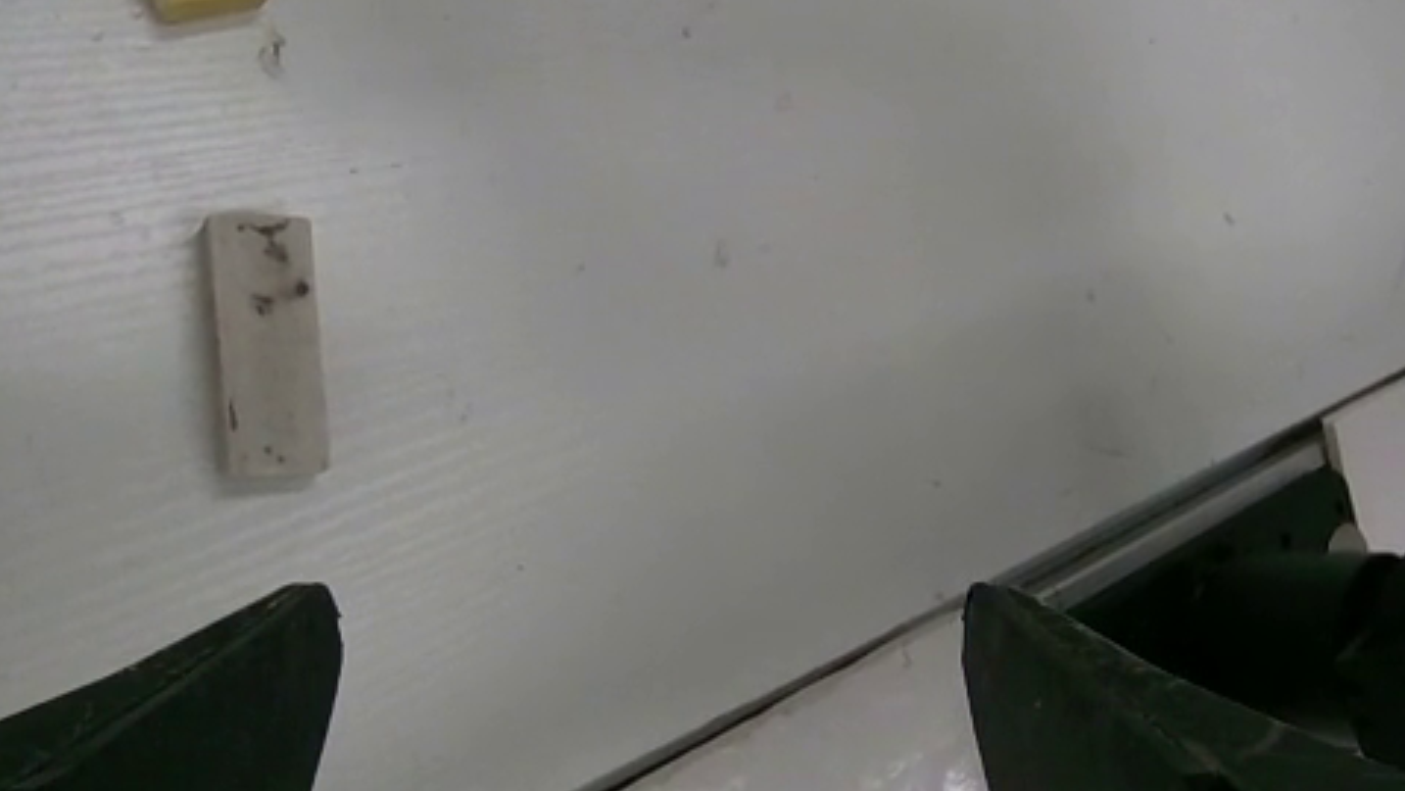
At a 0.31 inches opening, is the smudged whitish block at (271, 416) too wide for the gripper fingers?
(A) Yes
(B) No
Answer: A
To be horizontally centred in the wrist-camera photo, does the smudged whitish block at (271, 416) need to move right or left?
(A) right
(B) left
Answer: A
